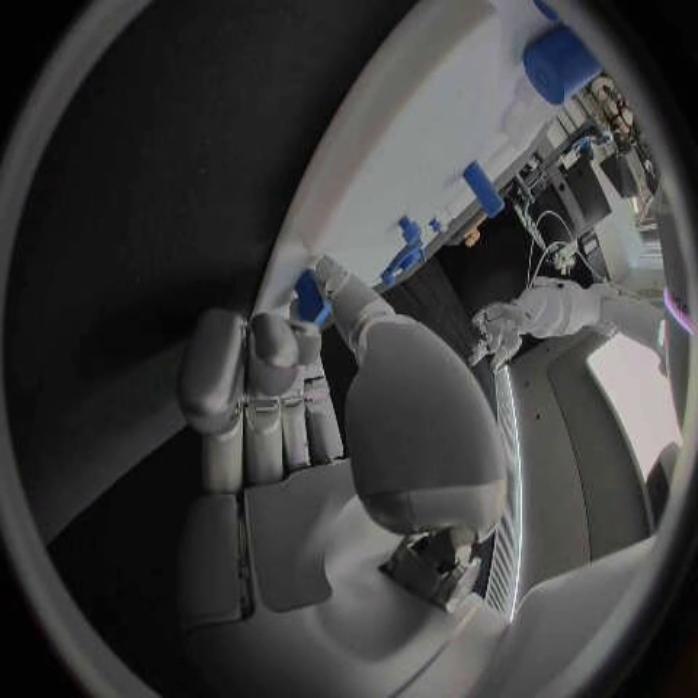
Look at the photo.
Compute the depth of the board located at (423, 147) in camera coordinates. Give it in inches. The camera is 2.4 inches from the board located at (423, 147).
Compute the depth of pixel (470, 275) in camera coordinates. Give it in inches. The camera is 88.6 inches from pixel (470, 275).
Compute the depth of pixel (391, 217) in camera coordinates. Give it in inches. The camera is 4.2 inches from pixel (391, 217).
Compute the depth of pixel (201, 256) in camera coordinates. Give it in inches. The camera is 2.4 inches from pixel (201, 256).
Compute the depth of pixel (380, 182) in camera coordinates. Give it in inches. The camera is 2.7 inches from pixel (380, 182).
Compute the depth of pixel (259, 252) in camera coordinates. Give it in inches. The camera is 3.4 inches from pixel (259, 252).
